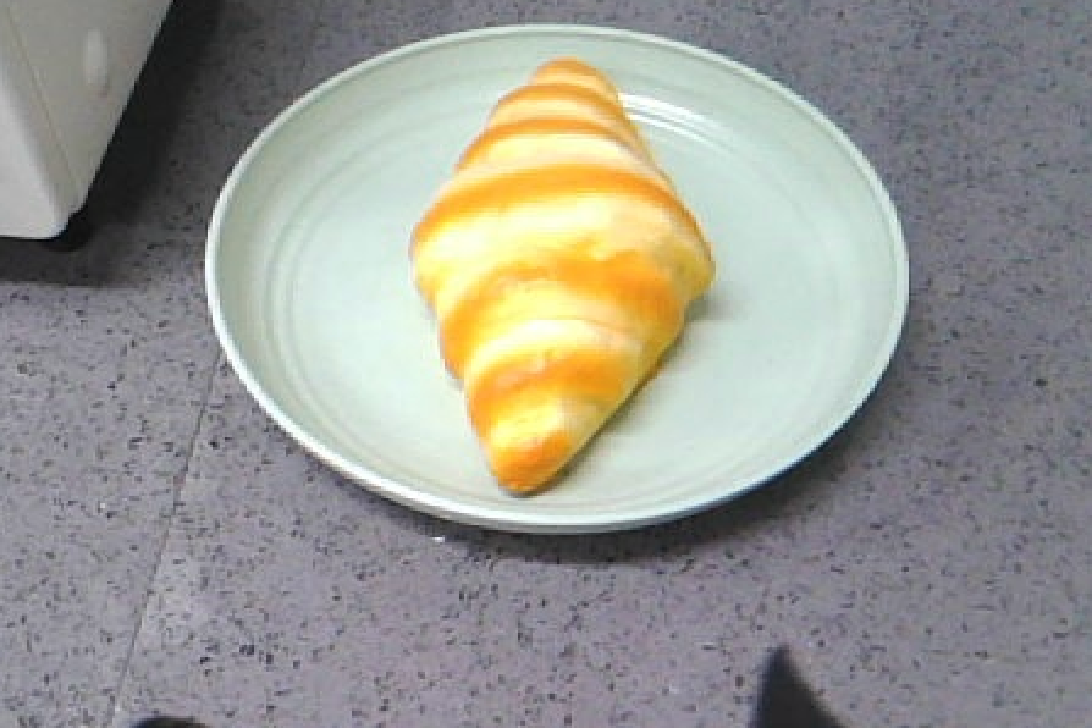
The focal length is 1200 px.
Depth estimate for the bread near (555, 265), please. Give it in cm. I'd say 31.2 cm.
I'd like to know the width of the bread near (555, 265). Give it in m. Just about 0.078 m.
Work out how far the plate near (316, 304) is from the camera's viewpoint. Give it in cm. That's 36.0 cm.
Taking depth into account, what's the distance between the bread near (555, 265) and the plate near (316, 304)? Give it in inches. Around 3.3 in.
